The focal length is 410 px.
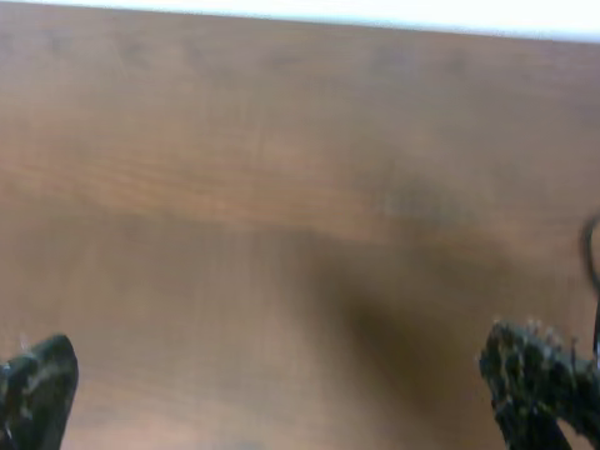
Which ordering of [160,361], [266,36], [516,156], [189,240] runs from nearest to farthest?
[160,361], [189,240], [516,156], [266,36]

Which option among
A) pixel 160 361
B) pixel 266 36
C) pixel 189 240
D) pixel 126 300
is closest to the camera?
pixel 160 361

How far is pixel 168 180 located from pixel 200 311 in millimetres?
150

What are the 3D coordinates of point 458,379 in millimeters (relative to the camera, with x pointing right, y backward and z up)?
(122, -324, -120)

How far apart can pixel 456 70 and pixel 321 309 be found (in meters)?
0.362

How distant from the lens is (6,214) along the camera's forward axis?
0.384 m

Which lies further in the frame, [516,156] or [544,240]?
[516,156]

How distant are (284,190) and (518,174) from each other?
9.56 inches

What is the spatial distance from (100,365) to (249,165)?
0.235 meters

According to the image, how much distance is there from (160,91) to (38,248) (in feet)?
0.765

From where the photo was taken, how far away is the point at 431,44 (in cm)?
54.8

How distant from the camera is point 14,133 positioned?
441mm

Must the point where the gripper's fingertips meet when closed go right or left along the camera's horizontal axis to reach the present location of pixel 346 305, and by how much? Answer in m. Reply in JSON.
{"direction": "right", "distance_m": 0.047}

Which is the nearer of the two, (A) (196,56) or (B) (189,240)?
(B) (189,240)

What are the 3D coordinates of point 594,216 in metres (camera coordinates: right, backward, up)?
(0.283, -0.411, 0.008)

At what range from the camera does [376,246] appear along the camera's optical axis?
0.383 meters

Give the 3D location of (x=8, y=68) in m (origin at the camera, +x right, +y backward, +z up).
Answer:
(-0.384, -0.500, 0.207)

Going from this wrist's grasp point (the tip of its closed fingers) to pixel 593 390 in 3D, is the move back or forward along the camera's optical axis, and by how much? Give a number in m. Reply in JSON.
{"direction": "back", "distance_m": 0.023}

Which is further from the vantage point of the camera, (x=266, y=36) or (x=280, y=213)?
(x=266, y=36)

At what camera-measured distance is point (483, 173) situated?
43.5 cm

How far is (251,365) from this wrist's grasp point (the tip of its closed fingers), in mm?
241

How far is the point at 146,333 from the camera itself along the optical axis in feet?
1.083

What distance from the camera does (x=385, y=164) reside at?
436mm

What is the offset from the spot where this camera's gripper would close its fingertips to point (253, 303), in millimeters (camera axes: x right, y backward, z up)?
(-33, -254, -33)

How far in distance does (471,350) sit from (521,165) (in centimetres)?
21.7

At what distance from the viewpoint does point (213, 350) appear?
32.6cm

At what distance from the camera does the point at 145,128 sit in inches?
17.77
